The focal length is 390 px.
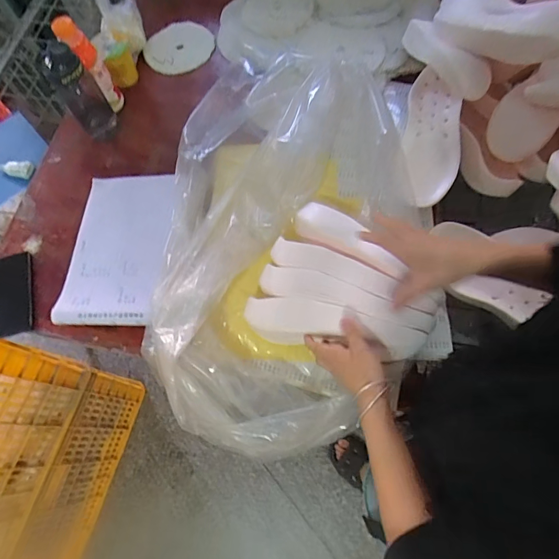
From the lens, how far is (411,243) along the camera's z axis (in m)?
0.509

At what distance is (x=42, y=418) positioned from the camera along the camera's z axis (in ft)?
3.305

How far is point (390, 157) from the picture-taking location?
2.410ft

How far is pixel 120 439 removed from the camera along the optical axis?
1425 mm

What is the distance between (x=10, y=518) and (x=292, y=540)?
2.833 ft

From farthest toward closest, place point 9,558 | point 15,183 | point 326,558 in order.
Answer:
point 326,558 > point 9,558 > point 15,183

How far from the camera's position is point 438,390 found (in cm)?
55.4

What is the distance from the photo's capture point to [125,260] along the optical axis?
0.754 meters

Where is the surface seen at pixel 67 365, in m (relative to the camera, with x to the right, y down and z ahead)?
(-0.569, 0.231, 1.057)

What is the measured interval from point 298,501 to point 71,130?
1326 millimetres

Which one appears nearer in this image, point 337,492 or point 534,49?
point 534,49

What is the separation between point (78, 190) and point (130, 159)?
129 mm

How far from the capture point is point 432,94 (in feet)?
2.593

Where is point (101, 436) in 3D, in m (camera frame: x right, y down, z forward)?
(-0.583, 0.516, 1.290)

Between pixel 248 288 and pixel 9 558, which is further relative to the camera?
pixel 9 558

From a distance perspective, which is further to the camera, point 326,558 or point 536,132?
point 326,558

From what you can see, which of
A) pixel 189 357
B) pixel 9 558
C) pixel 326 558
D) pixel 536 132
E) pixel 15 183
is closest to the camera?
pixel 189 357

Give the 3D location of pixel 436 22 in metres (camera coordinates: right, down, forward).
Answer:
(0.321, -0.524, 0.803)

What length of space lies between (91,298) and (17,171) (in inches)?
16.37

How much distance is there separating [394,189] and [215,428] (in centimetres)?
51.6

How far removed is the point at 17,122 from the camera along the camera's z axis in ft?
2.999

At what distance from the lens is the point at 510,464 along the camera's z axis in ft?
1.637

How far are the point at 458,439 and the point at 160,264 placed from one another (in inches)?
22.08
